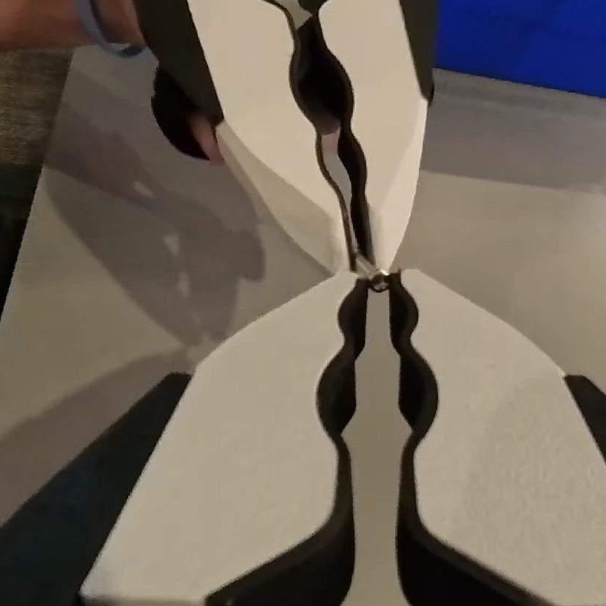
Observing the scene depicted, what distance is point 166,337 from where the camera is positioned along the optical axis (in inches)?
11.85

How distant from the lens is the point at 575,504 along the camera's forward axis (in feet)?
0.227

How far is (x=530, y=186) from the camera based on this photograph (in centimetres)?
37.3

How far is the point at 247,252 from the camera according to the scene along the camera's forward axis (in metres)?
0.328

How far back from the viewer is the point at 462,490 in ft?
0.238

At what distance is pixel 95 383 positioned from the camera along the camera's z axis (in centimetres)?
28.6

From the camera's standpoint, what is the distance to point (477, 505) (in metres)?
0.071

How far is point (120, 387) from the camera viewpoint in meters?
0.287

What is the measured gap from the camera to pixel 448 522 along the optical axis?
0.226 feet
